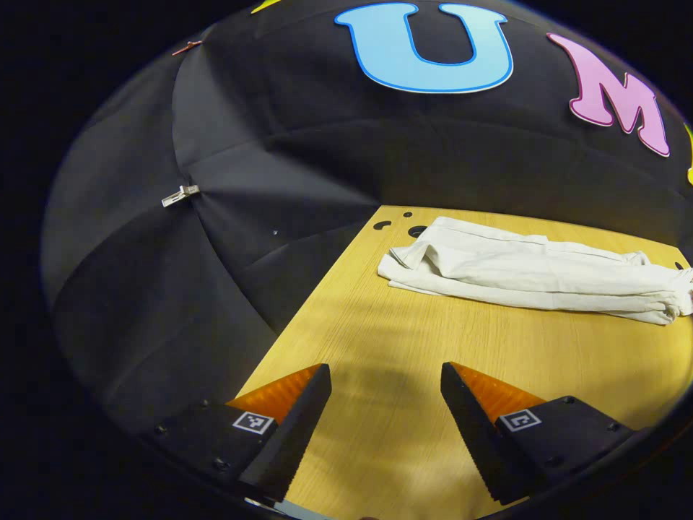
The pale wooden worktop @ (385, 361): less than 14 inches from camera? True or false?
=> true
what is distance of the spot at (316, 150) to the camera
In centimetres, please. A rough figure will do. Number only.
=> 51
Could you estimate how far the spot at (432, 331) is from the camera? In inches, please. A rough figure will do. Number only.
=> 11
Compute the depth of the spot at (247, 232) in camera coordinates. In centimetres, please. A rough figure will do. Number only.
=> 63
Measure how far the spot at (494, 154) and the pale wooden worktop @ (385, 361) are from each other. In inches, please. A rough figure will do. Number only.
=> 19
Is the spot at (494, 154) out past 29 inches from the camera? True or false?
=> false
